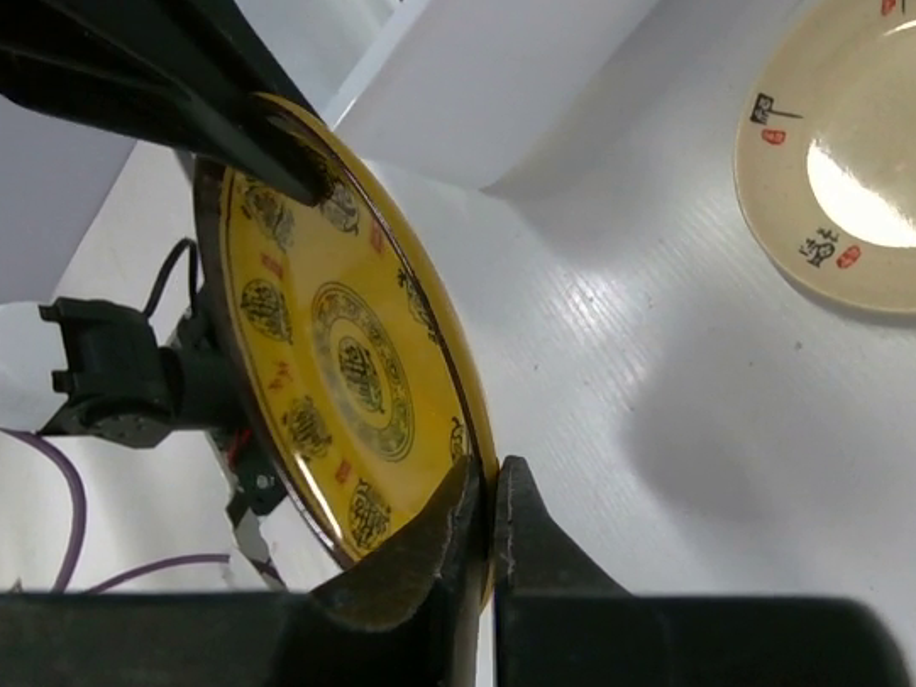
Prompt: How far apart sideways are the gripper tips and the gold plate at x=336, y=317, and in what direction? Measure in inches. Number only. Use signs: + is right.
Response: -1.9

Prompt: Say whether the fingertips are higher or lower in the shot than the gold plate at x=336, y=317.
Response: lower

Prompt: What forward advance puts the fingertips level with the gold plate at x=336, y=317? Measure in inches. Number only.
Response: 2.2

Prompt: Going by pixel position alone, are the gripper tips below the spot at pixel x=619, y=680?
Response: no

